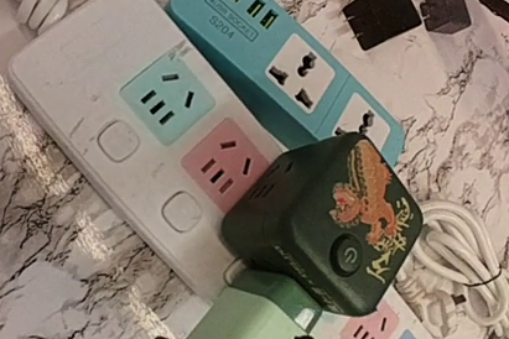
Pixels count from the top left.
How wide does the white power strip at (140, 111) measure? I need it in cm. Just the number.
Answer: 7.9
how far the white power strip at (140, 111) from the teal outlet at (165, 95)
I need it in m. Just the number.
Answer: 0.014
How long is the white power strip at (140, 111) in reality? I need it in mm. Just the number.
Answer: 115
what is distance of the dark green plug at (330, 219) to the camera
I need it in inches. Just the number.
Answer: 5.6
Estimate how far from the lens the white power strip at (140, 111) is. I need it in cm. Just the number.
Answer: 18.3
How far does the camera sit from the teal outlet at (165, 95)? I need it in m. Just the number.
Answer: 0.189
